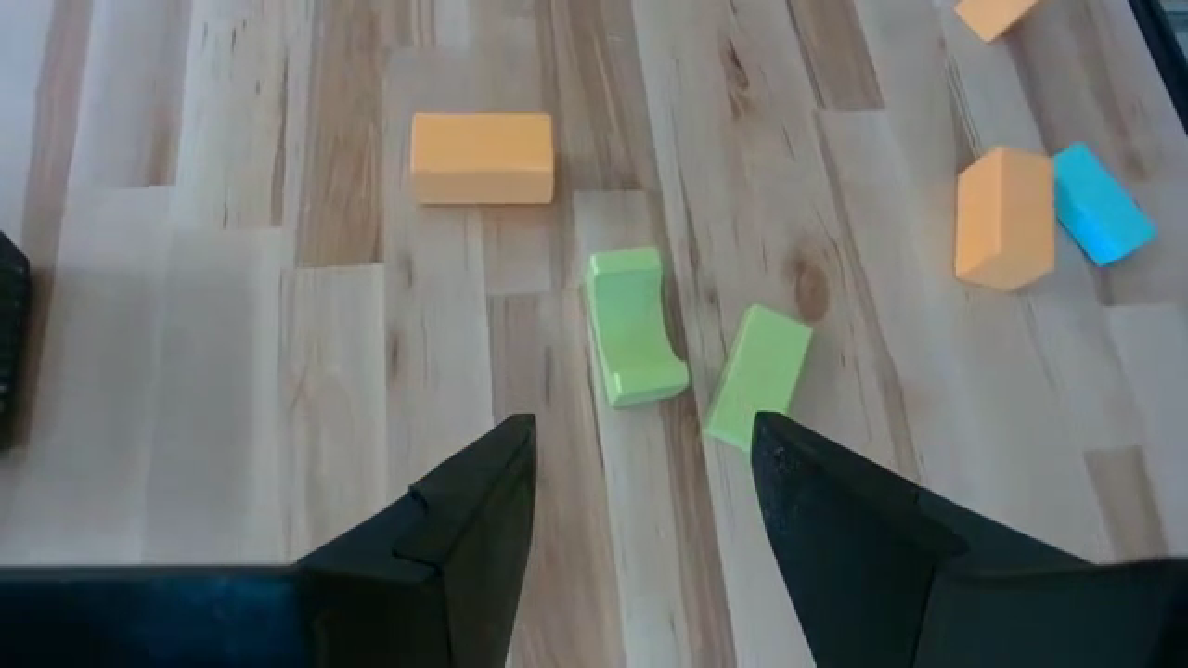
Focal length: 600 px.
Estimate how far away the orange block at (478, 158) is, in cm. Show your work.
Actual size ≈ 6.1 cm
Endpoints: (411, 158), (554, 158)
Size in the image = 554 - 411 = 143 px
Depth = focal length · actual size / size in the image = 600 · 6.1 / 143 = 25.6 cm
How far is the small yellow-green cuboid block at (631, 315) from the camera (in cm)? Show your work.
Actual size ≈ 6.3 cm
Endpoints: (617, 251), (651, 399)
Size in the image = √((651 - 617)² + (399 - 251)²) = 152 px
Depth = focal length · actual size / size in the image = 600 · 6.3 / 152 = 24.9 cm
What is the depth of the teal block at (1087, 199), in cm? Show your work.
Actual size ≈ 6.0 cm
Endpoints: (1054, 160), (1132, 253)
Size in the image = √((1132 - 1054)² + (253 - 160)²) = 121 px
Depth = focal length · actual size / size in the image = 600 · 6.0 / 121 = 29.8 cm
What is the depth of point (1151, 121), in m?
0.35
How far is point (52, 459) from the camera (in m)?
0.23
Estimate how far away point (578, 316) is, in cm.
27.2
